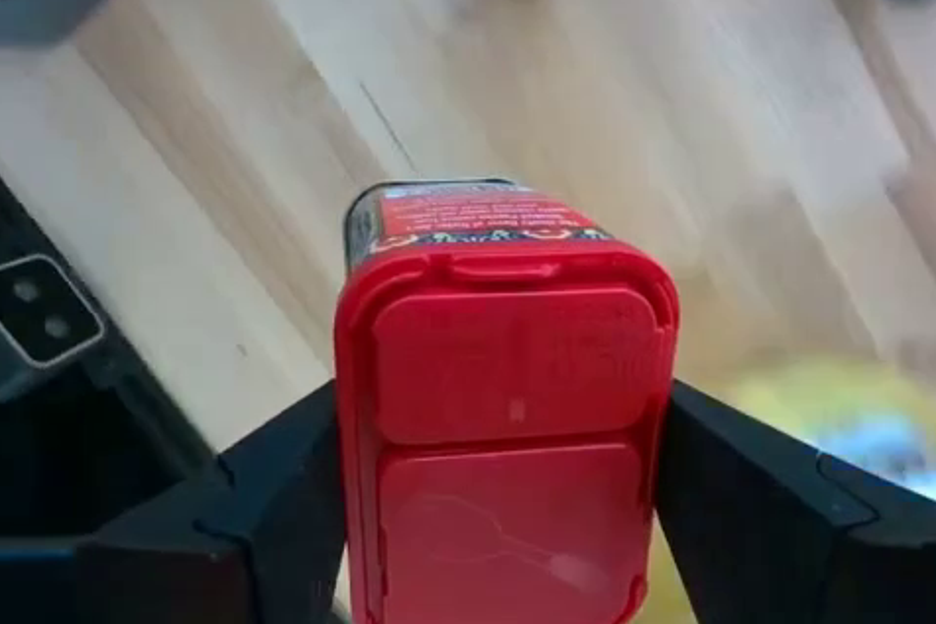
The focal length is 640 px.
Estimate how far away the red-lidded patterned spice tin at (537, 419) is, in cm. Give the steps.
Physical size ~ 4.4 cm
Opposite edges: (339, 419), (663, 419)
Size in pixels = 663 - 339 = 324 px
Distance from the camera = focal length * physical size / size in pixels = 640 * 4.4 / 324 = 8.7 cm
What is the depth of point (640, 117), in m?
0.252
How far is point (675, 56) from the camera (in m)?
0.245
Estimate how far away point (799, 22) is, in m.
0.239
